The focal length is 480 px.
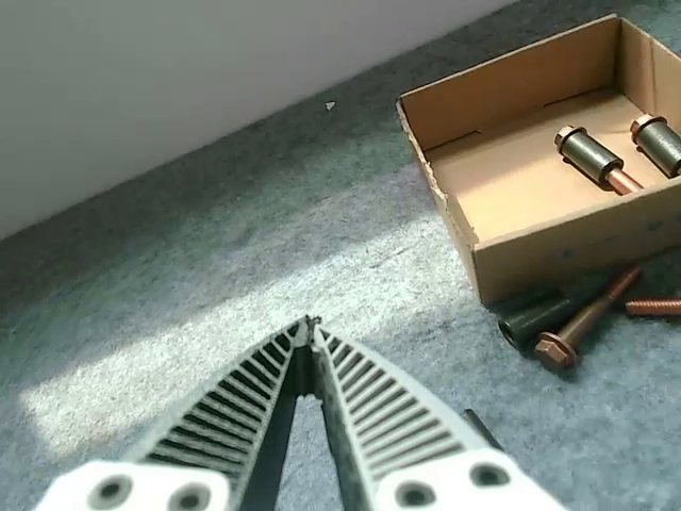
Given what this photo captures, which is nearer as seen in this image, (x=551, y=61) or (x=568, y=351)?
(x=568, y=351)

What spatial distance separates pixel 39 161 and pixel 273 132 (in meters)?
0.225

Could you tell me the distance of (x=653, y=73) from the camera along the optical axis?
301mm

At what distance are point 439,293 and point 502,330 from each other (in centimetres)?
4.5

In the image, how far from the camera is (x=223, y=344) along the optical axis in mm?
318

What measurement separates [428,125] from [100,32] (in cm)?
28.2

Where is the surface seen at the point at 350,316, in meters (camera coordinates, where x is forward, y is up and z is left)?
(0.299, -0.038, -0.006)

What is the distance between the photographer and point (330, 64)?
46.8 cm

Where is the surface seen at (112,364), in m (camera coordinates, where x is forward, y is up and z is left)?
(0.340, -0.077, 0.161)

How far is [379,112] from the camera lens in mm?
428

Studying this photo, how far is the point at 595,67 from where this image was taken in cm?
33.9

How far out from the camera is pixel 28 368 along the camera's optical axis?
36.6 centimetres

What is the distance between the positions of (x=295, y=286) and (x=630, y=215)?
20.1cm

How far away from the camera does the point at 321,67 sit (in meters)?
0.468

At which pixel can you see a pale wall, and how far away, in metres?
[161, 86], 0.441 metres

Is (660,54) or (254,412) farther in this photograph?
(660,54)

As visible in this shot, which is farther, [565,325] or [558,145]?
[558,145]

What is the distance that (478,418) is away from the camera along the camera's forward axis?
228mm
